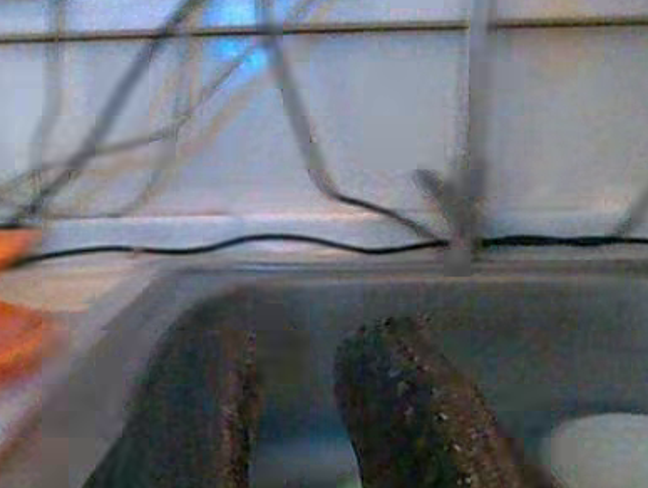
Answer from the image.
### how far away is the point at <71, 299> from the camera in this shot
Report lengths in millimetres.
approx. 474 millimeters

### From this vantage point, how far off is the point at <39, 145>? Report lengths in millimetres.
approx. 598 millimeters

### what depth is the point at <285, 15> at
Report lengths in millimetres.
approx. 570 millimeters

### Calculate the distance from the point at <71, 299> to the point at <514, 460>. Report lengths in millimetres.
approx. 456 millimeters

### Nearer to camera: the point at <563, 25>, or the point at <171, 410>?
the point at <171, 410>

### In this picture, how far from the camera is the point at <514, 460>? Report lengths in millimetres.
approx. 68 millimeters

